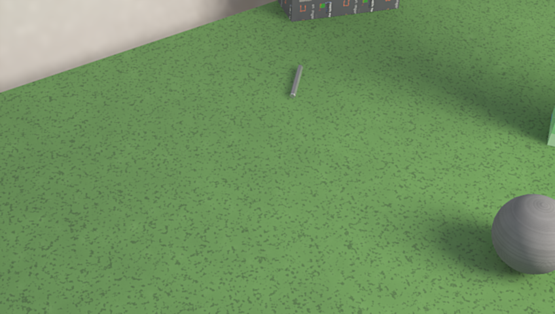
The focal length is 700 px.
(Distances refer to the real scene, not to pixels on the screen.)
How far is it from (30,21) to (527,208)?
602 millimetres

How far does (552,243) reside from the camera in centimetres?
54.8

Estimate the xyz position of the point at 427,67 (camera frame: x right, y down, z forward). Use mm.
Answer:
(181, -108, 842)

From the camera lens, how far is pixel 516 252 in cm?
55.9

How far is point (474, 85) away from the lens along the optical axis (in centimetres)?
81.5

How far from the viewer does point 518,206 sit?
566 mm

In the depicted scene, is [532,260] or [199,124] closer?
[532,260]

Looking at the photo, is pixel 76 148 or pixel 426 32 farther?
pixel 426 32

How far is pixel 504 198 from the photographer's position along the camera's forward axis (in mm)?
664

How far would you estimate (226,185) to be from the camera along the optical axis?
0.667 metres

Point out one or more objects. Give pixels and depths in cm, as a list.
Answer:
- ball (526,233): 55.2 cm

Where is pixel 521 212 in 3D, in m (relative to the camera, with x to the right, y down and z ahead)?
(0.196, 0.045, 0.560)

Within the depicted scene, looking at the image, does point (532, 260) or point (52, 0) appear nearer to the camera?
point (532, 260)

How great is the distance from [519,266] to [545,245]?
0.099ft

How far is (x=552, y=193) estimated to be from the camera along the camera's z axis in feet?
2.202

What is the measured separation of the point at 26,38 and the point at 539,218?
0.618 m

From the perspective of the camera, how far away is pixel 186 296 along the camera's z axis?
1.845ft
